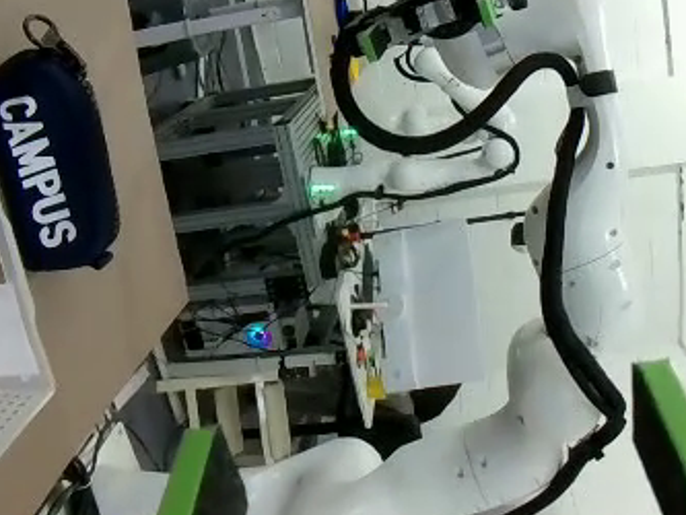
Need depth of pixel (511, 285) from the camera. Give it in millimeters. approximately 4007 millimeters
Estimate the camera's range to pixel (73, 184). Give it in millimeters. approximately 667 millimeters
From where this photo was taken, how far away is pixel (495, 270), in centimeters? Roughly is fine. approximately 399 centimeters
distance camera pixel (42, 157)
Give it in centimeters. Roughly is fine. approximately 65 centimeters
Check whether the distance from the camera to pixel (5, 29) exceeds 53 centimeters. yes
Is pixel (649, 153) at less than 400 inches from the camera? yes
